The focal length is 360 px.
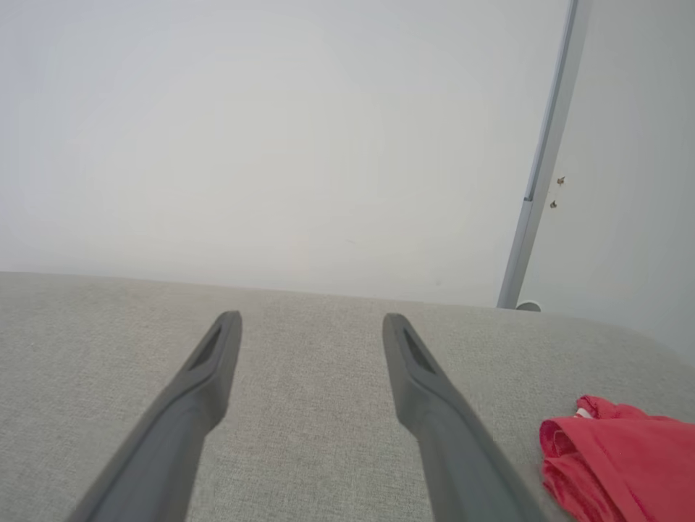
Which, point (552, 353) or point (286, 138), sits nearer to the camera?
point (552, 353)

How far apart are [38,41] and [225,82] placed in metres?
0.32

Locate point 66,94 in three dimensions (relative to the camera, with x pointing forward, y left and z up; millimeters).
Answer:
(555, 455, 273)

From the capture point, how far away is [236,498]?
7.97 inches

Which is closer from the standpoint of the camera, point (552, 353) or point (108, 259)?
point (552, 353)

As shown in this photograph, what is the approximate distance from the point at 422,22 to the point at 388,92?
0.09 metres

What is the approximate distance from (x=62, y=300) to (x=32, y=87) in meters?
0.39

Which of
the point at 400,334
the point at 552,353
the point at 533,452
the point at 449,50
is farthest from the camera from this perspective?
the point at 449,50

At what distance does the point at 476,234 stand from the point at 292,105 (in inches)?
13.53

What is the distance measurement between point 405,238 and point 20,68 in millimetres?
687

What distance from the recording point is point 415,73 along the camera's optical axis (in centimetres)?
52.2

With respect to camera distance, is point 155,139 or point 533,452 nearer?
point 533,452

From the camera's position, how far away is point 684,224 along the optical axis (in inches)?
24.26

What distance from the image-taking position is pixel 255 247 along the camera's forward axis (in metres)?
0.62

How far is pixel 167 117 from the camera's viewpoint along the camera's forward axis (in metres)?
0.56

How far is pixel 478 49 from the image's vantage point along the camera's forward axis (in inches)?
20.04

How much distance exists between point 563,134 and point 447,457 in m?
0.63

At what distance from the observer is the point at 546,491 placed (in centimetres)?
22.1

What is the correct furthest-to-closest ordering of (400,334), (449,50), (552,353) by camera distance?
(449,50), (552,353), (400,334)

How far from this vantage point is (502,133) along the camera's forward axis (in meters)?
0.54

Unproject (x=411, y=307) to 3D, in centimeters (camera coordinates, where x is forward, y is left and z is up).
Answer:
(44.0, -7.8, -5.6)

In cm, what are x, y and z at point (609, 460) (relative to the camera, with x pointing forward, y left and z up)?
(21.4, -15.3, -11.6)

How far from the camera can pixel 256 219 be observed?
606 mm
